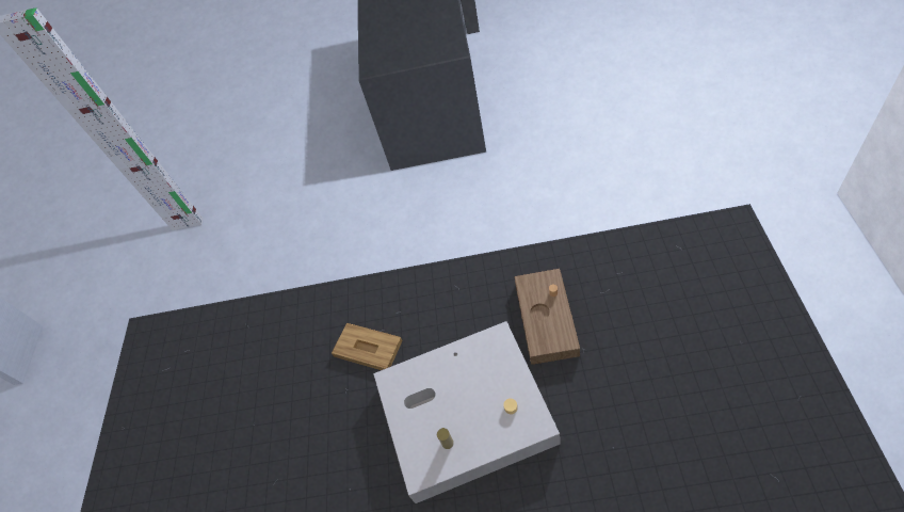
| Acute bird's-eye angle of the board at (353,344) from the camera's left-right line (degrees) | 20 degrees |
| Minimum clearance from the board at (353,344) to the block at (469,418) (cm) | 1.2 cm |
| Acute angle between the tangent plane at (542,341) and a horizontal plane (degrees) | 0 degrees |
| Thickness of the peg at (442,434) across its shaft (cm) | 1.3 cm |
